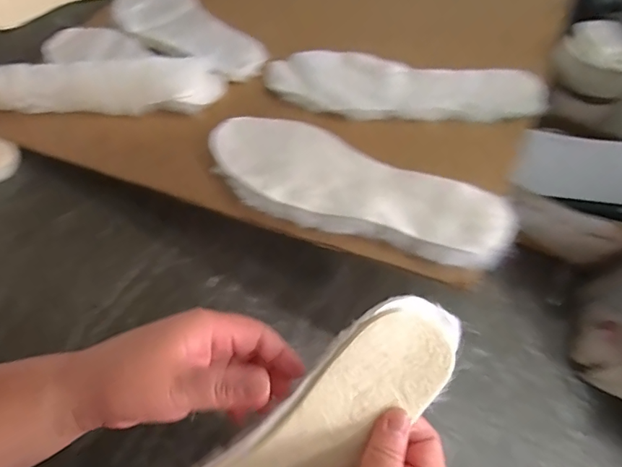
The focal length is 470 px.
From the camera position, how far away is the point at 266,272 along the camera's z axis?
1.580 ft

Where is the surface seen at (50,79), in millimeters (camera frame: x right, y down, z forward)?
(-295, -174, 513)

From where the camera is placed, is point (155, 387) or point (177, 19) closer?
point (155, 387)

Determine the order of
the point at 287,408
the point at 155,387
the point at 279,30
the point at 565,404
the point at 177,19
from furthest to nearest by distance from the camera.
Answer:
the point at 279,30, the point at 177,19, the point at 565,404, the point at 287,408, the point at 155,387

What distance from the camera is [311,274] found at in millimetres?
477

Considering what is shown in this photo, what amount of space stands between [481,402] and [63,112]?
53.8 centimetres

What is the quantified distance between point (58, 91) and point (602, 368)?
0.630m

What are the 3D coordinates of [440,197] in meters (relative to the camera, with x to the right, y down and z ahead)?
(0.106, -0.030, 0.392)

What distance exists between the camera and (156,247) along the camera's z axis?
478mm

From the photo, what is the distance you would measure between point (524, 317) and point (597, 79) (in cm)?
25.3

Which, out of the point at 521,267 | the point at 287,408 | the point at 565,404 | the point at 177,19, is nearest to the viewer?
the point at 287,408

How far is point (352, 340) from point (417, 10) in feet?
2.621

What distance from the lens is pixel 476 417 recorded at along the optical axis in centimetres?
43.4

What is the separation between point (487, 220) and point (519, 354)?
0.567 feet

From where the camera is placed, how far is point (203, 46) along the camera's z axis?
0.558 m

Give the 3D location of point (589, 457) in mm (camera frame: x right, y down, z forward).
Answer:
(241, 194, 416)

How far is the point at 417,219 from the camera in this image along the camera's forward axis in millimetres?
387

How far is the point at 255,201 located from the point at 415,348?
202 mm

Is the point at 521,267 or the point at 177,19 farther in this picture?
the point at 177,19

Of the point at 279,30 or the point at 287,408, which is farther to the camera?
the point at 279,30

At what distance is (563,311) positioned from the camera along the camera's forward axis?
0.503m

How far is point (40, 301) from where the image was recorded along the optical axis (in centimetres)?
45.0

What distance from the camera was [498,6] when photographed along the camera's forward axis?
852mm
